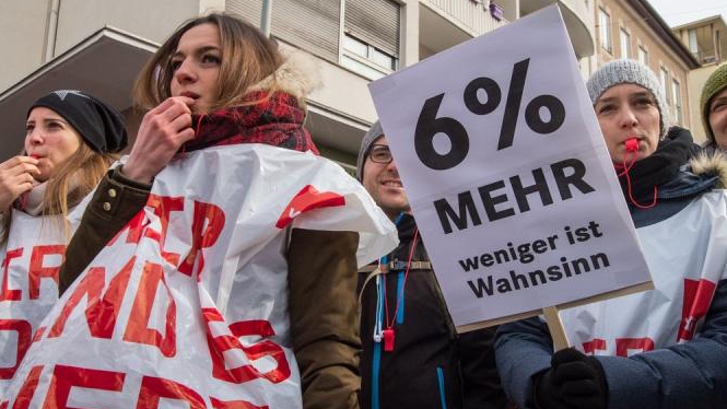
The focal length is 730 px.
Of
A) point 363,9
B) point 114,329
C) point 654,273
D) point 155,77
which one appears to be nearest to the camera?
point 114,329

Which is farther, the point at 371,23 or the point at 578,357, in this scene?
the point at 371,23

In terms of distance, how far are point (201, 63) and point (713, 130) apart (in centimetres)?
230

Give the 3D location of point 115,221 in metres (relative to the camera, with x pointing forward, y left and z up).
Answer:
(1.95, 0.66, -0.04)

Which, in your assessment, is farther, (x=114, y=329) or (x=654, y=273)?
(x=654, y=273)

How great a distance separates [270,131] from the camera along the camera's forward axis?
205 cm

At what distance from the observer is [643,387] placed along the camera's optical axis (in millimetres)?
1778

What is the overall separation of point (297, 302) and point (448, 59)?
0.87 meters

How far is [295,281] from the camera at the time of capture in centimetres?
186

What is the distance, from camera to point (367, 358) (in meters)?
2.56

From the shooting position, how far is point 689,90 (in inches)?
1215

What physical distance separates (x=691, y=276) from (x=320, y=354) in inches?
42.0

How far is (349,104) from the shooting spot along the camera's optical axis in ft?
36.0

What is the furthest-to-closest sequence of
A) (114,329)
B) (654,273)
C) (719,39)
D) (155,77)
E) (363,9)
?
(719,39) > (363,9) > (155,77) > (654,273) > (114,329)

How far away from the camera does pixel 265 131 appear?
204cm

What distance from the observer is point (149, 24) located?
32.2 ft

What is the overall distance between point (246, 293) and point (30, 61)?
1187 cm

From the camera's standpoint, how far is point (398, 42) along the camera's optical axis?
12394 millimetres

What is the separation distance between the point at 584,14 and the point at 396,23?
9.44 metres

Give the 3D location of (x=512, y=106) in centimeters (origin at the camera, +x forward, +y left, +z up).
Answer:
(207, -42, 28)

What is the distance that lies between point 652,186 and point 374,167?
124cm

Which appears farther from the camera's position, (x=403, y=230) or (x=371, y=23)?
(x=371, y=23)

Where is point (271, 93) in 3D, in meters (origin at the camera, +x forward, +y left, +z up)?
(2.11, 0.26, 0.32)
